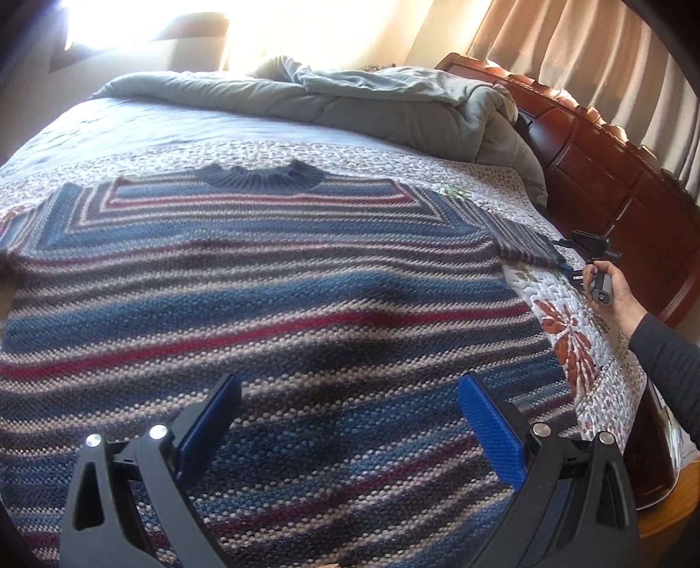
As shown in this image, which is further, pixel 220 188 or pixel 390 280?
pixel 220 188

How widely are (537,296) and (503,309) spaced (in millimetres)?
128

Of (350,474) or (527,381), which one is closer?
(350,474)

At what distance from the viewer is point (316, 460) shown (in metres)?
0.115

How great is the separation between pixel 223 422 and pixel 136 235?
194mm

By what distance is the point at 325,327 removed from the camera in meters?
0.163

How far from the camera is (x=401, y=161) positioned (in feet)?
1.725

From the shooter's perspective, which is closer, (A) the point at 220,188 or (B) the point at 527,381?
(B) the point at 527,381

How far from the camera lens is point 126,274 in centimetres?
14.7

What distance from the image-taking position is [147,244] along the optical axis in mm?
173

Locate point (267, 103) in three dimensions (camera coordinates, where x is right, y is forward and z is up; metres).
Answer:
(-0.239, 0.600, 0.563)

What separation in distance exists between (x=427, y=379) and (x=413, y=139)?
72.1 centimetres

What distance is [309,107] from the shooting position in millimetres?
614

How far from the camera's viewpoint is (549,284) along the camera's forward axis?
1.197 ft

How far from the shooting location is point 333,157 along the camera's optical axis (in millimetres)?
450

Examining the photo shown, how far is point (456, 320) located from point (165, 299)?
0.731ft

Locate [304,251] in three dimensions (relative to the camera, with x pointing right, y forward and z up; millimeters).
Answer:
(-38, 220, 38)
